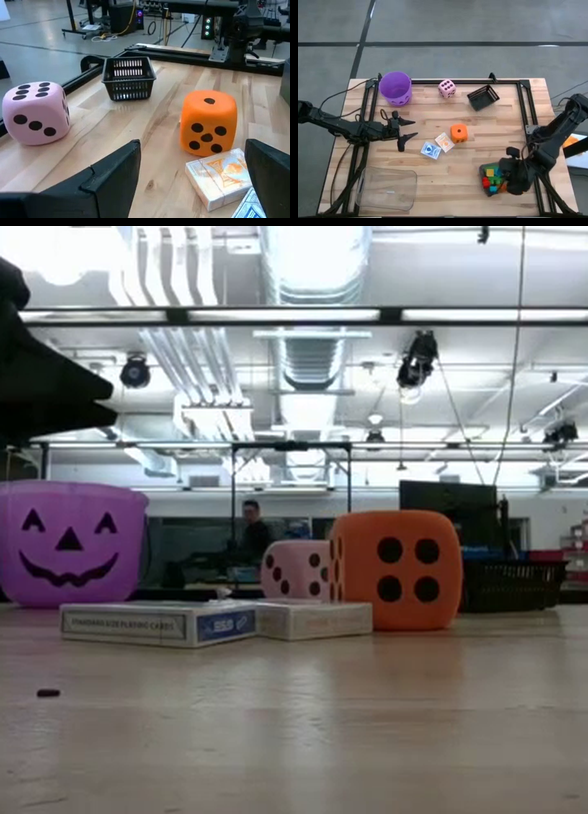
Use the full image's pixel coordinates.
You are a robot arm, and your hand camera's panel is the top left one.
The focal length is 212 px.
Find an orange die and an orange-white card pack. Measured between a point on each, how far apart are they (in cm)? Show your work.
Orange die: pixel (208, 122), depth ≈ 29.4 cm
Orange-white card pack: pixel (221, 179), depth ≈ 27.1 cm
Offset across the image ≈ 7.4 cm
Depth offset = 29.4 − 27.1 = 2.3 cm
Distance = √(offset across the image² + depth offset²) = √(7.4² + 2.3²) = 7.7 cm
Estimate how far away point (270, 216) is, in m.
0.084
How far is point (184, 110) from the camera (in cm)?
31.0
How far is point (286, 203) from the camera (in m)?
0.074
